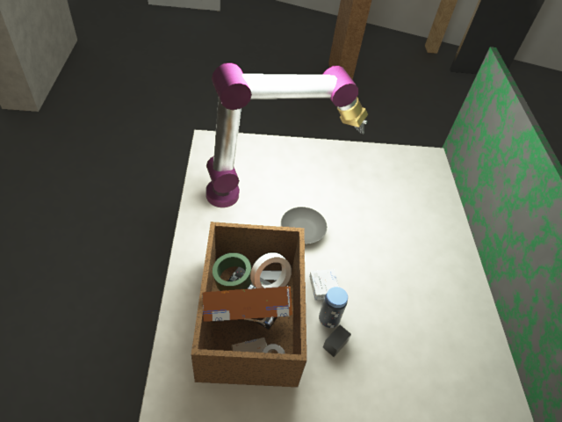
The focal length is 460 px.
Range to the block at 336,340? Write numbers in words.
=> one hundred twenty-two centimetres
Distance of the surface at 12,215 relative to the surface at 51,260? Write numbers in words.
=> thirty-six centimetres
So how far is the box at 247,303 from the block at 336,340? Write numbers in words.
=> twenty-nine centimetres
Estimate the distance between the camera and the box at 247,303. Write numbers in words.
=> one hundred nine centimetres
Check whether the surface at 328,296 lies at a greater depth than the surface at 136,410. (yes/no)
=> no
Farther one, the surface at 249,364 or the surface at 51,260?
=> the surface at 51,260
